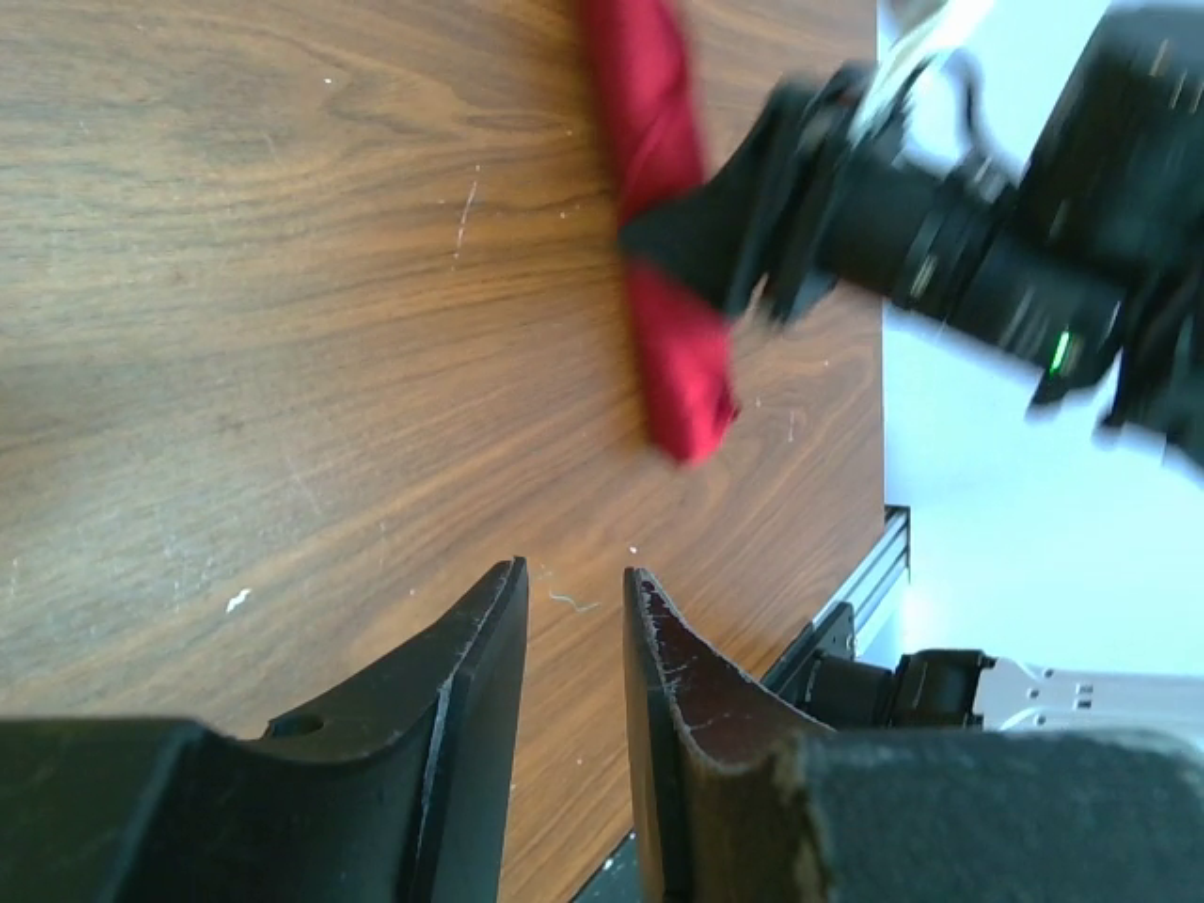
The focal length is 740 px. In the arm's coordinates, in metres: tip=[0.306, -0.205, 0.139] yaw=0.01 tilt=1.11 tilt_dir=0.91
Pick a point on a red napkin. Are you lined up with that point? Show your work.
Red napkin: pixel (633, 36)
Spot straight below the gripper: (257, 517)
Error right in the picture ≈ 0.153 m
Error up in the picture ≈ 0.196 m
Picture right, in the arm's axes = (cos(yaw), sin(yaw)) = (cos(0.01), sin(0.01)) = (1.000, 0.010)
Picture up, in the arm's axes = (-sin(yaw), cos(yaw)) = (-0.010, 1.000)
Move = error right × picture right + error up × picture up = 0.153 × (1.000, 0.010) + 0.196 × (-0.010, 1.000) = (0.151, 0.198) m
New position = tip + move = (0.306, -0.205) + (0.151, 0.198) = (0.457, -0.007) m
Length of the move = √(0.151² + 0.198²) = 0.249 m
Lined up (within 0.02 m)? 0.249 ≥ 0.02, so no
